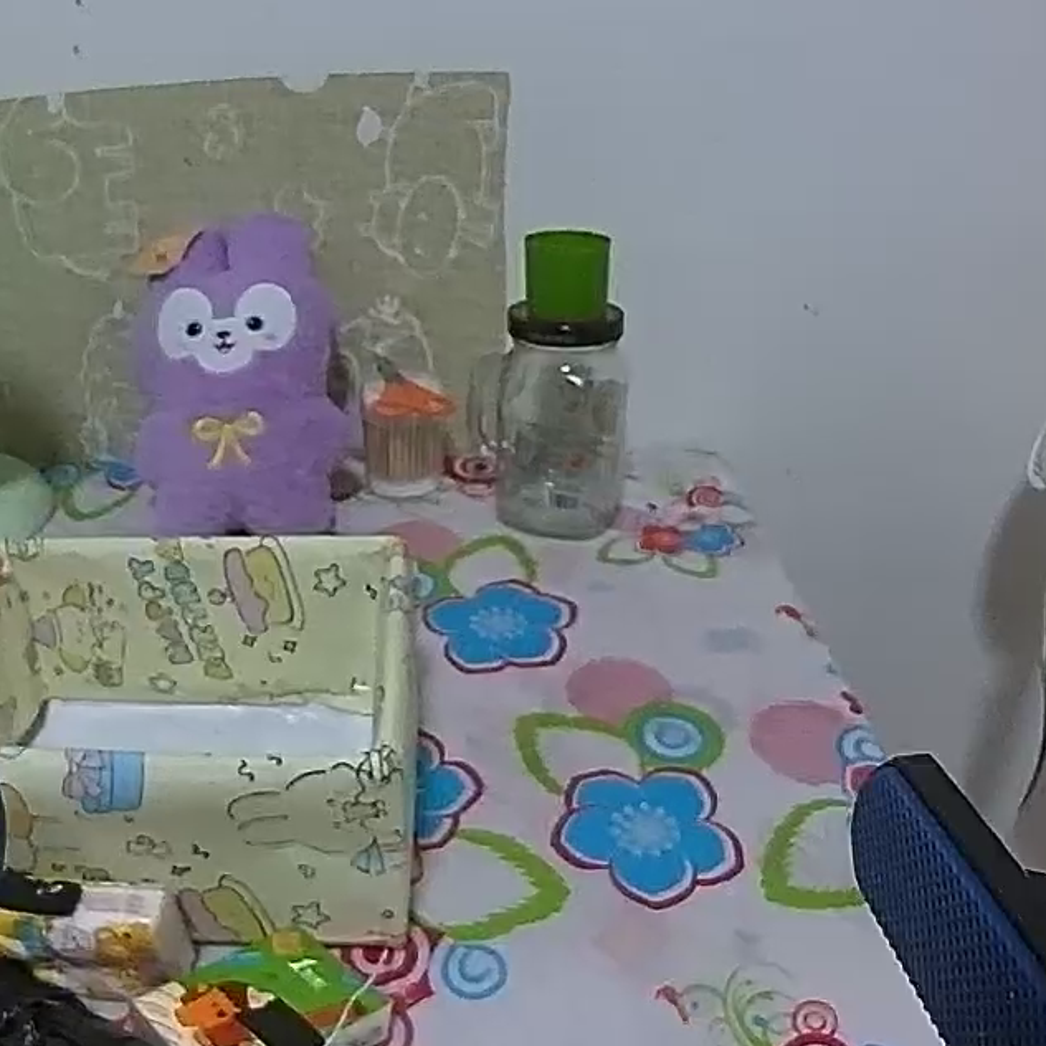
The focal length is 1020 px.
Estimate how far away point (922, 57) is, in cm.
64.8
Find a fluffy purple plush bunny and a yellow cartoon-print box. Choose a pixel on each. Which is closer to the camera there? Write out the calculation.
Fluffy purple plush bunny: at (238, 446), depth: about 62.3 cm
Yellow cartoon-print box: at (293, 835), depth: about 32.3 cm
Depths: 32.3 < 62.3
Closer: yellow cartoon-print box
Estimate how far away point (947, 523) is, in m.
0.803
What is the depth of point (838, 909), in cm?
35.6
